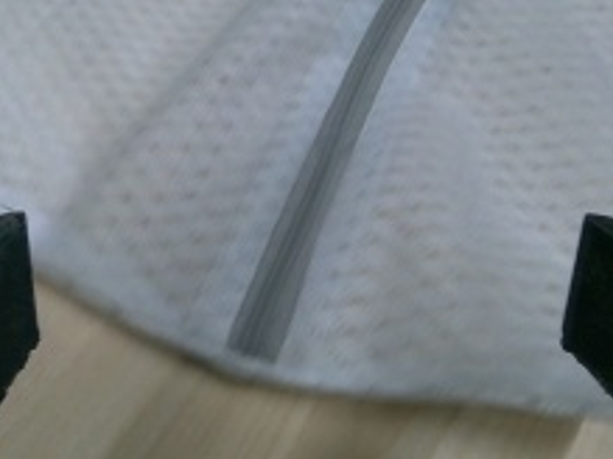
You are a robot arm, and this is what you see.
> Relative to the camera, is point x=242, y=200 farther off than point x=561, y=9?
1. No
2. Yes
1
> Would point x=132, y=135 be more than 10 in from the camera in this shot?
1. No
2. Yes
1
> what is distance of point x=23, y=292 to the camera
1. 3.4 in
2. 7.0 in
3. 14.5 in
4. 1.6 in
1
> Distance between point x=23, y=292 and point x=608, y=412 please
1. 5.0 in
2. 9.1 in
1
> Hey, which is nearer the camera, point x=608, y=412 or point x=566, y=163?
1. point x=566, y=163
2. point x=608, y=412
2
> Point x=510, y=18 is how far from point x=561, y=9? In inches, please.
0.8 in
> please estimate depth for point x=510, y=18
1. 8.2 in
2. 5.3 in
1
